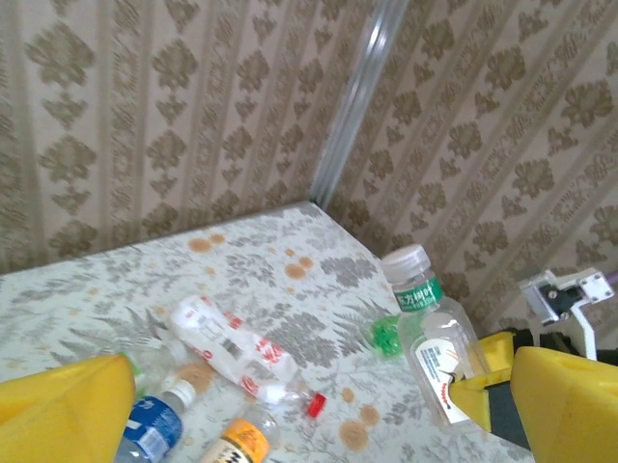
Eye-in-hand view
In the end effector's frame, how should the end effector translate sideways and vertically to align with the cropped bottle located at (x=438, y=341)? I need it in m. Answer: Move the gripper 0.101 metres right and 0.143 metres down.
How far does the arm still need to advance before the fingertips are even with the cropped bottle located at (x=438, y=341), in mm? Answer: 168 millimetres along the approach axis.
